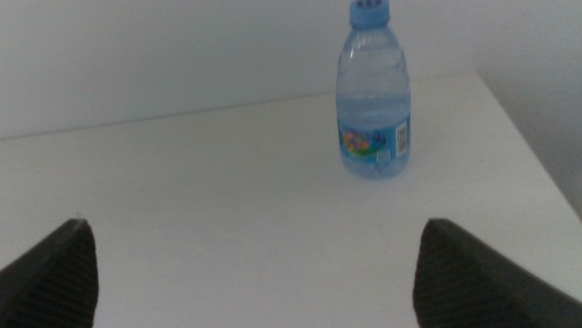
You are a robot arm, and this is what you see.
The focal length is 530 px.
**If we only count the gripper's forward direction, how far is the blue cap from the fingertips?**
33.5 cm.

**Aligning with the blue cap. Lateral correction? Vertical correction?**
10.8 cm right; 1.0 cm up.

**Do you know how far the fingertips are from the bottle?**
36.3 cm.

